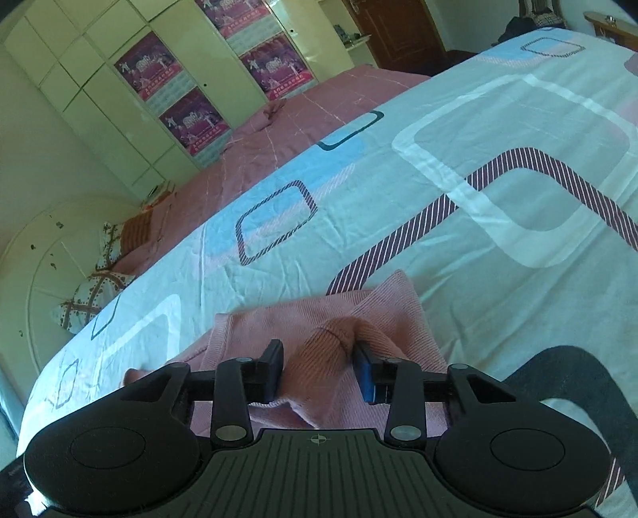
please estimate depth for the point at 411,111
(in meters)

0.342 m

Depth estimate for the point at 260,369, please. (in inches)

4.0 in

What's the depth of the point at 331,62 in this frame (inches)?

73.2 in

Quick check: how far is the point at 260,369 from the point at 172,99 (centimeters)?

236.3 cm

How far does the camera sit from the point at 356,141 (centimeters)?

36.1 cm

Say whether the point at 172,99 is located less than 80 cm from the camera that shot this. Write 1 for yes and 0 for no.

0

